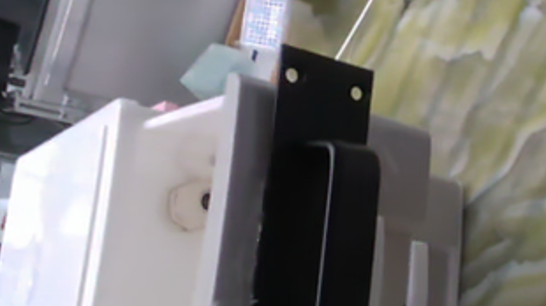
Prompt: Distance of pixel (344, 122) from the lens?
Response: I'd estimate 28 centimetres.

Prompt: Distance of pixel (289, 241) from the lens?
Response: I'd estimate 26 centimetres.

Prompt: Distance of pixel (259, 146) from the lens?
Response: I'd estimate 27 centimetres.

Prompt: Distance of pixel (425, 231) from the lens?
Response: I'd estimate 43 centimetres.

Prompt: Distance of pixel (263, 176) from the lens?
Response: I'd estimate 26 centimetres.

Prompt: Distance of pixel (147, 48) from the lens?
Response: I'd estimate 193 centimetres.

